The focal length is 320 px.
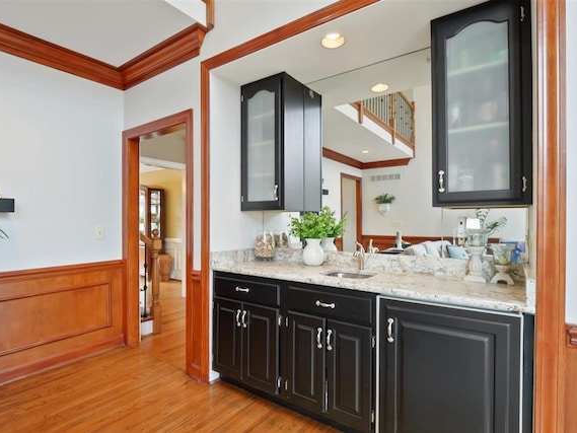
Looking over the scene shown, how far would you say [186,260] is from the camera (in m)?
2.79

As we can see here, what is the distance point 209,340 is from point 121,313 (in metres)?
1.33

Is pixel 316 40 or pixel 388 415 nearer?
pixel 388 415

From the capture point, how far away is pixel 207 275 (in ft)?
8.47

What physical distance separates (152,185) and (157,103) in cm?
482

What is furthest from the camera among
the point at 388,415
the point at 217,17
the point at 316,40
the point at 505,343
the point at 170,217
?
the point at 170,217

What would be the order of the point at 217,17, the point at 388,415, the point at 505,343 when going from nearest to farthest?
the point at 505,343 → the point at 388,415 → the point at 217,17

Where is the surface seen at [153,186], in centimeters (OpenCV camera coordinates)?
(-309, -70, 739)

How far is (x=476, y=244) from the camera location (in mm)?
2041

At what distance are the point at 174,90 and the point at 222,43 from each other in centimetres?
70

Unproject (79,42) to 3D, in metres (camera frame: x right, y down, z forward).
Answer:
(-1.77, -1.48, 2.74)

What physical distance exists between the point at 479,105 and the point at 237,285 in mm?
1907

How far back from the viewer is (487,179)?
1716mm

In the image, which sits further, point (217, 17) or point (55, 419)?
point (217, 17)

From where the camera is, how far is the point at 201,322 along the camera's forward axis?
8.61 ft

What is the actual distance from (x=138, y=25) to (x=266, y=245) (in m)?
2.00

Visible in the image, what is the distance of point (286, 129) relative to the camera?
2535 millimetres

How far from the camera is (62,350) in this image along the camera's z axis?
2.89 meters

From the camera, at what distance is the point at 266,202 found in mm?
2612

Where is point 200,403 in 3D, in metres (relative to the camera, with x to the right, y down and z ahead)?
(-0.62, 1.32, 2.29)

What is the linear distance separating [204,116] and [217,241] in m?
1.01

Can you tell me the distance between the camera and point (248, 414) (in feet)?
7.06

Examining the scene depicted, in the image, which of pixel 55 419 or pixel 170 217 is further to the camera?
pixel 170 217
